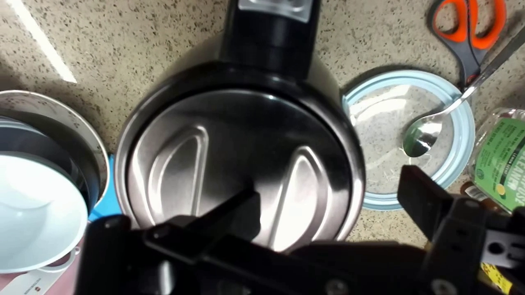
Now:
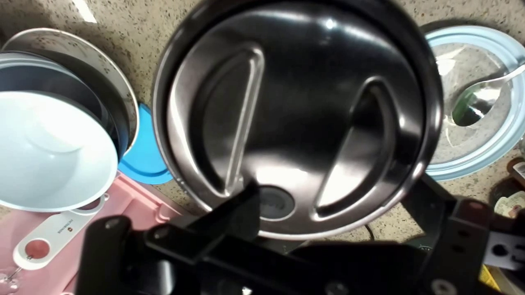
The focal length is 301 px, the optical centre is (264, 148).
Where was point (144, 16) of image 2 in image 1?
[113, 74]
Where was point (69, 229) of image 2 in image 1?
[37, 289]
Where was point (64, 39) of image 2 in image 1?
[34, 99]
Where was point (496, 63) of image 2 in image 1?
[434, 100]
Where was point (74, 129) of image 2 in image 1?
[42, 184]
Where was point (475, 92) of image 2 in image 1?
[419, 127]
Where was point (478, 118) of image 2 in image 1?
[426, 150]
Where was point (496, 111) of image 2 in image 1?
[442, 141]
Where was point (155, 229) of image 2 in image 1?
on the gripper
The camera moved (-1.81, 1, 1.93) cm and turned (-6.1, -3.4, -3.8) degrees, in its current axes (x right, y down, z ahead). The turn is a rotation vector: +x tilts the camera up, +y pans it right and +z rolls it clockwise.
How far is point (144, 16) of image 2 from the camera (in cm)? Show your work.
Same point in image 1: (113, 74)
Lens distortion: small
Corrected for the turn = (113, 74) rotated by (6.1, 3.4, 3.8) degrees = (136, 32)
Parallax in y = 32 − 16 = 16 px
Pixels from centre = 32 − 148 = -116 px
Depth = (focal length × move down − pixels from centre × move ahead) / parallax = (301 × 1 − (-116) × 1.93) / 16 = (301 − (-223.88)) / 16 = 524.88 / 16 = 32.8 cm
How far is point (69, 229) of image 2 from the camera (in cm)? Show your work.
Same point in image 1: (37, 289)
Lens distortion: small
Corrected for the turn = (37, 289) rotated by (6.1, 3.4, 3.8) degrees = (65, 234)
Parallax in y = 234 − 229 = 5 px, too small to triangulate
Estimated depth ≈ 34.3 cm
